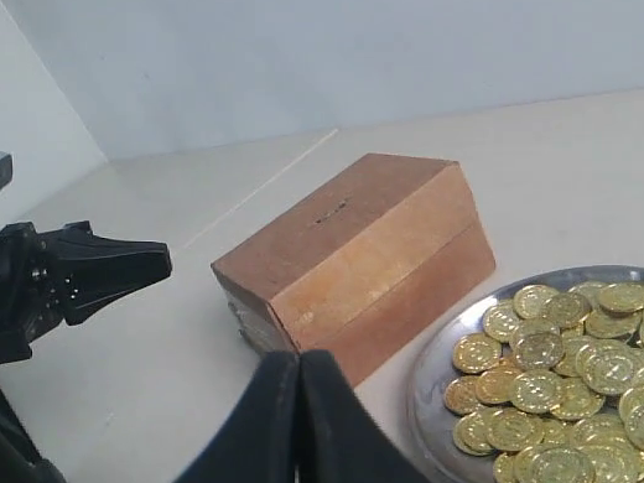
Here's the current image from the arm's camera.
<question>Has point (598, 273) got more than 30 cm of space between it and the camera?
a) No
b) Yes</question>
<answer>b) Yes</answer>
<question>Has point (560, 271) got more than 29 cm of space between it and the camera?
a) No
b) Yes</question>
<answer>b) Yes</answer>
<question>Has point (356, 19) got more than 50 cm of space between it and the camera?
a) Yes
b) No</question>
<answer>a) Yes</answer>
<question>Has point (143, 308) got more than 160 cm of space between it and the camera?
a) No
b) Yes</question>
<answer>a) No</answer>
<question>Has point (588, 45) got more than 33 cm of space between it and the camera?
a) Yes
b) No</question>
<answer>a) Yes</answer>
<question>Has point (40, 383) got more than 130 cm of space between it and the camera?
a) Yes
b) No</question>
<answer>b) No</answer>
